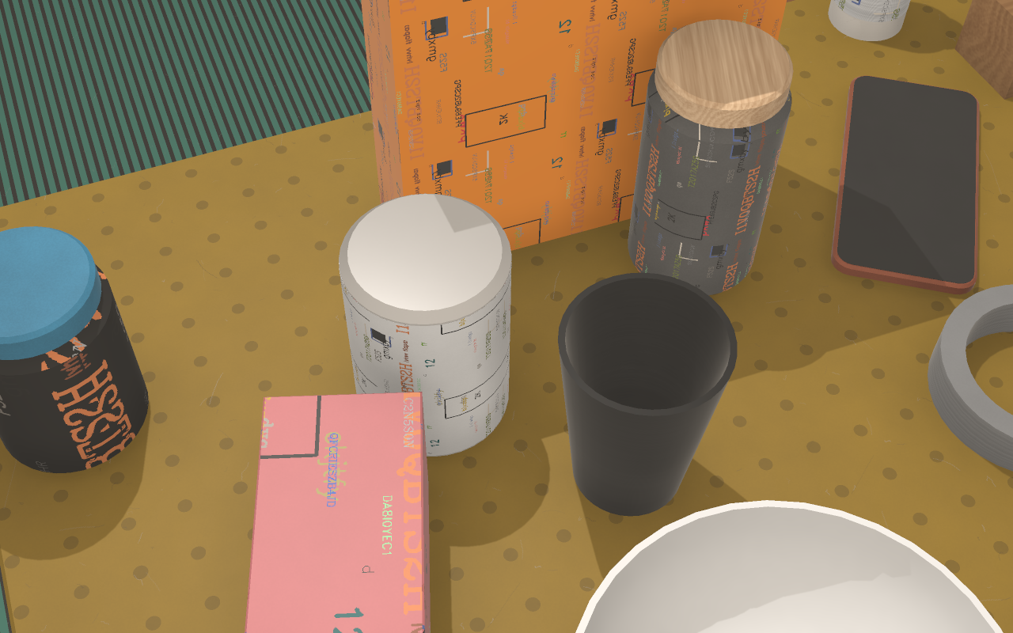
Input: How far back from the cup at 642,367 is the phone at 908,186 along the optical axis? I need it in centimeters.
Output: 12.3
Input: Need the closer of the jar at 709,153 and the spot at pixel 323,142 to the camera.
Output: jar at 709,153
Input: Hey, which is nearer the camera, the can at 431,312 or the spot at pixel 55,183?
Output: can at 431,312
Input: Depth comparison between the spot at pixel 945,361 and the spot at pixel 26,308: which is farther?
Output: spot at pixel 945,361
Input: How much distance lies between the cup at 642,367 and the jar at 709,153, point to point? I need it in centimeters.
Output: 10.3
